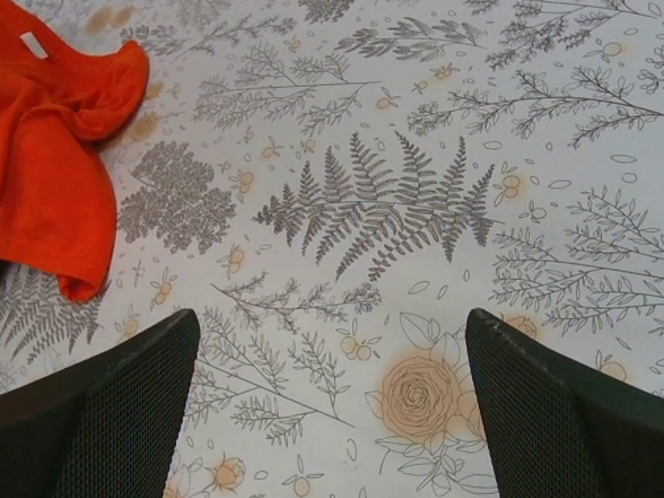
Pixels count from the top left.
Measured from the camera, pixel (308,389) is 11.2 in away.
From pixel (143,36) to pixel (547,482) it is 21.0 in.
The z-distance from the camera to pixel (456,293) is 10.5 in.
Between pixel (547,482) and pixel (143,36), the one that comes first in depth is pixel (547,482).
The vector from pixel (105,13) to pixel (521,267) has a length of 20.7 in.
Seen from the camera, of pixel (241,418) and pixel (105,13) the further one is pixel (105,13).
